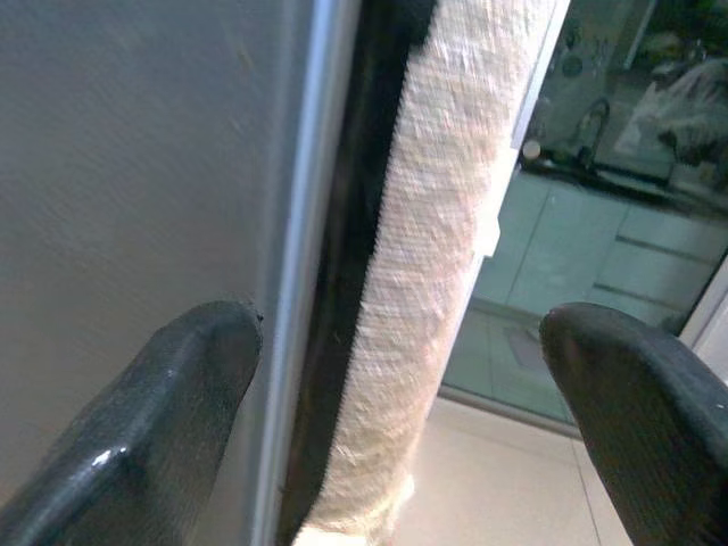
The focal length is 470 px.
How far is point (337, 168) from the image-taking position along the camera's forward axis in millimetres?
97

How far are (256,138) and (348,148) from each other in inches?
0.84

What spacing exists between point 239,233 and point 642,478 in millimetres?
91

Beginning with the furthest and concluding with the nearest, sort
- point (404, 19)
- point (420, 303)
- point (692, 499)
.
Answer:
point (420, 303) > point (404, 19) > point (692, 499)

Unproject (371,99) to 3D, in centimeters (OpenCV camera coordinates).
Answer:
(0.1, -3.6, 9.1)

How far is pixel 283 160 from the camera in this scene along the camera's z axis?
97mm

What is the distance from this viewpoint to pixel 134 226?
4.40 inches

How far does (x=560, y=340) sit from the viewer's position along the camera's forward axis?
0.093 metres

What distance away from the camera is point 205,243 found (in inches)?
4.36

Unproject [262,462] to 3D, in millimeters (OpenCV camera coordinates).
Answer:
(-31, 52, 134)

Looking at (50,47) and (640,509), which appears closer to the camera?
(640,509)

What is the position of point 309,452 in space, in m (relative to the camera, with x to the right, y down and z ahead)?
(-0.016, 0.049, 0.132)

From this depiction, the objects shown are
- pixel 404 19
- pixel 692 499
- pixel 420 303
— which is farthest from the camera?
pixel 420 303

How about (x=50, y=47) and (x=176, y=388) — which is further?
(x=50, y=47)

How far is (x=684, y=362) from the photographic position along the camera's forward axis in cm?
6.7

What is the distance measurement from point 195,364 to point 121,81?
67 mm

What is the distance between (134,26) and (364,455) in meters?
0.129

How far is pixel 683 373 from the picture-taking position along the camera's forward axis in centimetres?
6.4

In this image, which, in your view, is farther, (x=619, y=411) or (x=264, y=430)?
(x=264, y=430)

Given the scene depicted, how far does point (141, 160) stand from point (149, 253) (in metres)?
0.023

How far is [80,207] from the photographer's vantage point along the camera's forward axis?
0.368 feet

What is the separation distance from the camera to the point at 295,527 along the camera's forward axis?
0.483 feet

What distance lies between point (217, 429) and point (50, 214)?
0.077m
